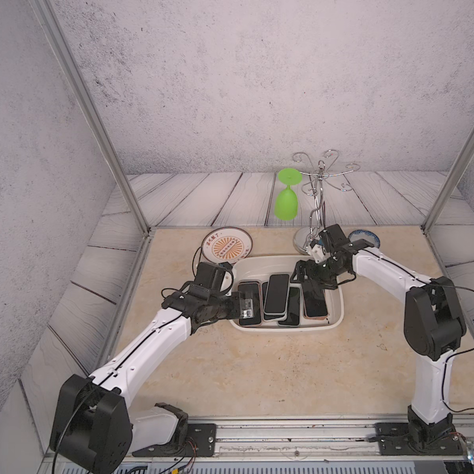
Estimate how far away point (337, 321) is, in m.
0.882
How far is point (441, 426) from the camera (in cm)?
63.7
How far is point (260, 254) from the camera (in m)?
1.144
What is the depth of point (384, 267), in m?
0.625
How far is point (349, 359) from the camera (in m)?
0.886
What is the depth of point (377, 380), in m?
0.846
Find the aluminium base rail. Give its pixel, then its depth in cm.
(320, 439), 76.1 cm
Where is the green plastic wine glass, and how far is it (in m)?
(286, 208), 0.997 m
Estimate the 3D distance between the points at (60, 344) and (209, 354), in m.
0.387
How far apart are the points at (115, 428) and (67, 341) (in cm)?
51.5
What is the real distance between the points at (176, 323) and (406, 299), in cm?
42.1
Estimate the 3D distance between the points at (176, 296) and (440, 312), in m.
0.515
